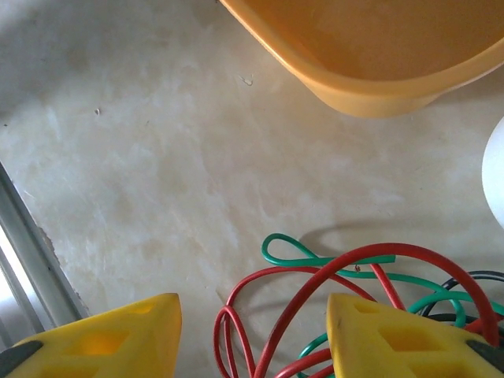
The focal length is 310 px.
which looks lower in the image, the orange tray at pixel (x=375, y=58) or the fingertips the fingertips
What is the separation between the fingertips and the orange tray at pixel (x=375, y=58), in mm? 135 millimeters
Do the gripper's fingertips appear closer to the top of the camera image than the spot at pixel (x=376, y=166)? no
